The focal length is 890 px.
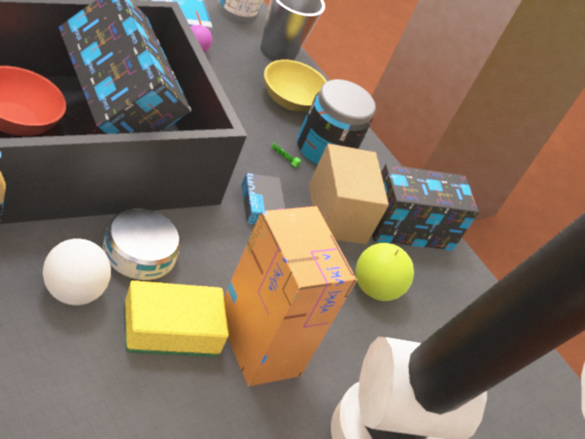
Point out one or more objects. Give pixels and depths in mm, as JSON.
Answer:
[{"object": "box", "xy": [285, 294], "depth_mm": 867}, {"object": "can", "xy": [142, 244], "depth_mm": 1000}]

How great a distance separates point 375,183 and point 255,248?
27.5 cm

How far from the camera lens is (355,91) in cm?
122.5

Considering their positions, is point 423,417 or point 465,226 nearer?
point 423,417

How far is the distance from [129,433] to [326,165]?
443 mm

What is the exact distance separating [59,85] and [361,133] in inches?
16.01

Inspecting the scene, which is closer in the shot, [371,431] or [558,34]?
[371,431]

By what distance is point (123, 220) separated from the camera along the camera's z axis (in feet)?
3.33

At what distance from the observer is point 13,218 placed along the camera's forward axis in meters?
1.00

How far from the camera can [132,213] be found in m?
1.03

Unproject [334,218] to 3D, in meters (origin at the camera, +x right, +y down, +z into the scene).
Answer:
(0.052, -0.002, 1.126)

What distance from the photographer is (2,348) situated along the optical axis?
2.936 feet

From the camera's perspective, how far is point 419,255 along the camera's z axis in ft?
3.90

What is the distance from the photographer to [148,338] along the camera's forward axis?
3.037 feet

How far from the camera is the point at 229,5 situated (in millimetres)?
1408

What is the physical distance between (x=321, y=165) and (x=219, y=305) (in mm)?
288

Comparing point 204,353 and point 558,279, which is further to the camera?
point 204,353

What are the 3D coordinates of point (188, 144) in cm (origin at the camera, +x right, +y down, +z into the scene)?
(-11.9, -8.6, 102.4)
